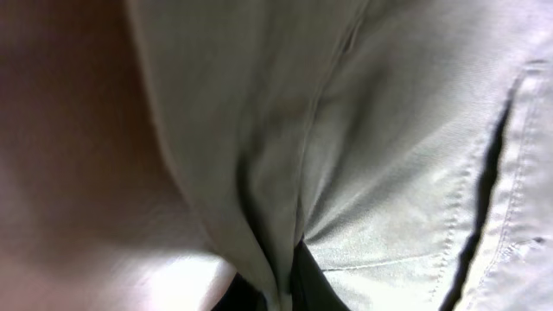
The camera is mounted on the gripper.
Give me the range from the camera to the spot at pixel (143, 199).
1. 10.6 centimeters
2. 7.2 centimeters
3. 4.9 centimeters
2. 7.2 centimeters

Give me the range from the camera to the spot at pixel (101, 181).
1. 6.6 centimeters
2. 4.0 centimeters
1. 6.6 centimeters

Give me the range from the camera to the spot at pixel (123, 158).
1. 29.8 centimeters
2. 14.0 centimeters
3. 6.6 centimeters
3. 6.6 centimeters

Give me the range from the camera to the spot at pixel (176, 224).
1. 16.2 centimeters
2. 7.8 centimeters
2. 7.8 centimeters

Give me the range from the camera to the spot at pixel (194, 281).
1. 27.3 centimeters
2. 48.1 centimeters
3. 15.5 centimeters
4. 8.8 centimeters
4. 8.8 centimeters

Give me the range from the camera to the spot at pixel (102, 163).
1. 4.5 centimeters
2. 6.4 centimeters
2. 6.4 centimeters

